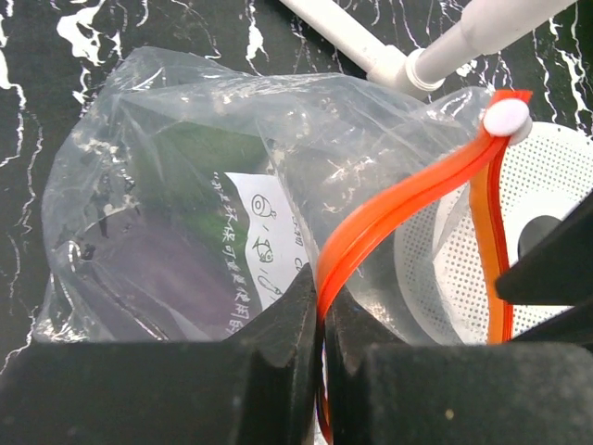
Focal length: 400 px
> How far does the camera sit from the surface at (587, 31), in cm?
roughly 39.1 centimetres
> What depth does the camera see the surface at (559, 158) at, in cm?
roughly 29.5 centimetres
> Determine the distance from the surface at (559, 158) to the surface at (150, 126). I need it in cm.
roughly 30.7 centimetres
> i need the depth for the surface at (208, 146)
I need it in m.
roughly 0.283 metres
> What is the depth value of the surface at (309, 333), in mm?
roughly 90 millimetres
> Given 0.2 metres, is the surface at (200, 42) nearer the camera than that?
no
